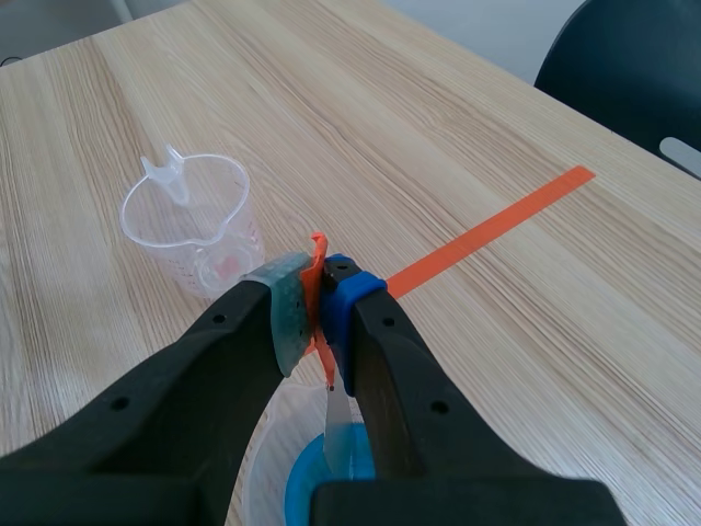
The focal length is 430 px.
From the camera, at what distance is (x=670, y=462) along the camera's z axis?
0.26 m

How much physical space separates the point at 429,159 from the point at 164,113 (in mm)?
334

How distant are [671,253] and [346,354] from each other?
0.35 meters

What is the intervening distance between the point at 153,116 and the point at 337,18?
30.3cm

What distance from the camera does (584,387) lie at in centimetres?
28.6

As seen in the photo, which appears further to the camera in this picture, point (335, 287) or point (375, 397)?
point (335, 287)

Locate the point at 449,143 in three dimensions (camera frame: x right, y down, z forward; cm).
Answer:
(9.5, -12.1, 44.0)

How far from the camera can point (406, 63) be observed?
21.04 inches

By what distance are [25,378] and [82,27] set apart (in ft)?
4.28

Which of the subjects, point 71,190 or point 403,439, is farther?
point 71,190

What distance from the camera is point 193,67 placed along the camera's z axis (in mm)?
583

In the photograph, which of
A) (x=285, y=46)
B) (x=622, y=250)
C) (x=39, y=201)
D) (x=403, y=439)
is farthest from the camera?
(x=285, y=46)

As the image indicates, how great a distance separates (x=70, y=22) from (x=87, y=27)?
40 mm

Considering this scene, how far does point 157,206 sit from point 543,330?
0.31m

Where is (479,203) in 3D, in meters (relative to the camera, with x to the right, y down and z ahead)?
(0.110, -0.052, 0.389)

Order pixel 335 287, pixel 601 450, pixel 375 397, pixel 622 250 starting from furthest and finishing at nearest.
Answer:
pixel 622 250
pixel 601 450
pixel 335 287
pixel 375 397

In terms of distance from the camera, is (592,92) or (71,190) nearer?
(71,190)

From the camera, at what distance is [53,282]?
15.15 inches

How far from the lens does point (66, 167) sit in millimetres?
482

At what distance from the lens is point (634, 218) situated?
361 mm

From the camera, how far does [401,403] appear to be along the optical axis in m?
0.07

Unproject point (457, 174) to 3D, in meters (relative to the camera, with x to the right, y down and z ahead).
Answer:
(0.096, -0.083, 0.412)

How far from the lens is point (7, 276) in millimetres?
394
